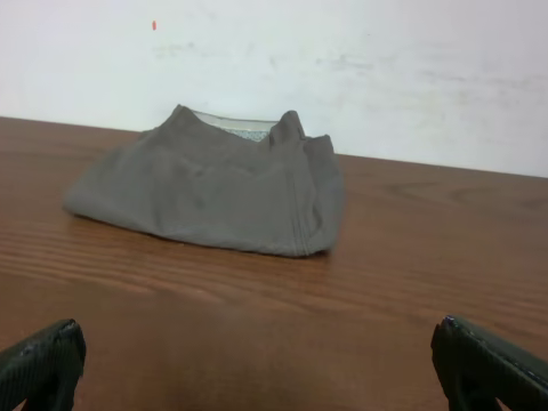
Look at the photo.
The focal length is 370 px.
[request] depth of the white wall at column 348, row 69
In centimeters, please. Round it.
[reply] 54 cm
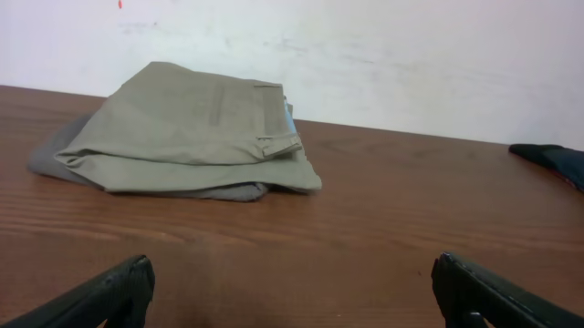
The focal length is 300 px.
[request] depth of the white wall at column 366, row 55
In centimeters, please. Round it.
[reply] 56 cm
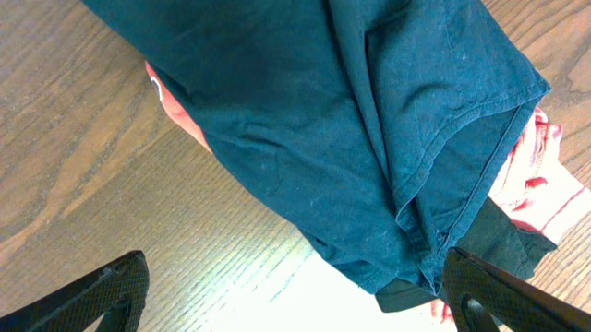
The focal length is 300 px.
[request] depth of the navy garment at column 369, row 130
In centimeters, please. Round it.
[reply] 22 cm
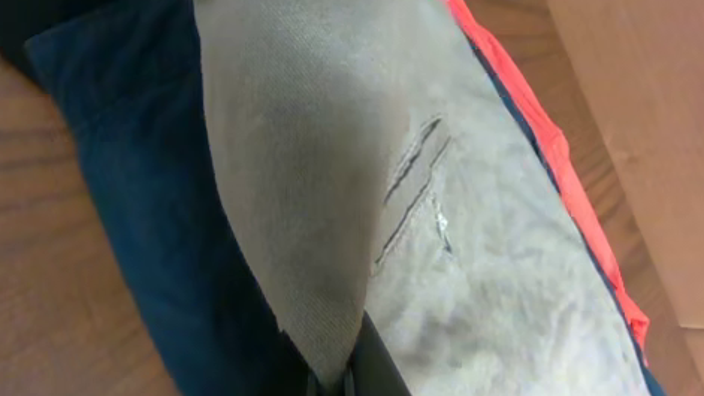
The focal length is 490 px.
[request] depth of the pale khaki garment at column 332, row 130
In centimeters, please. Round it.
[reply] 10 cm
